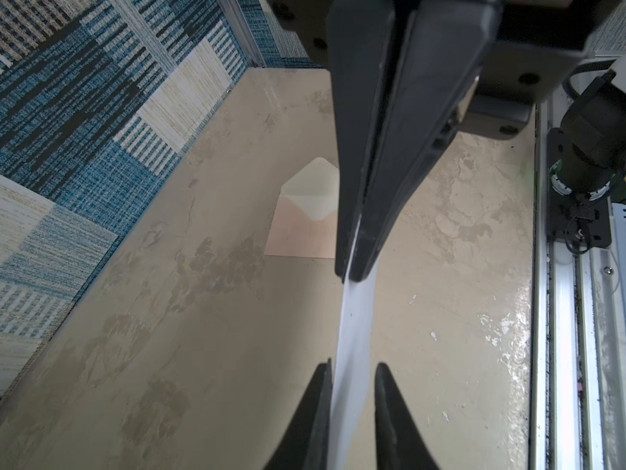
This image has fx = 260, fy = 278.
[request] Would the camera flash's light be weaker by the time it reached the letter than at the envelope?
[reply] No.
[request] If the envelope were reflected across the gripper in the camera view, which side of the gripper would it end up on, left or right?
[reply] Right.
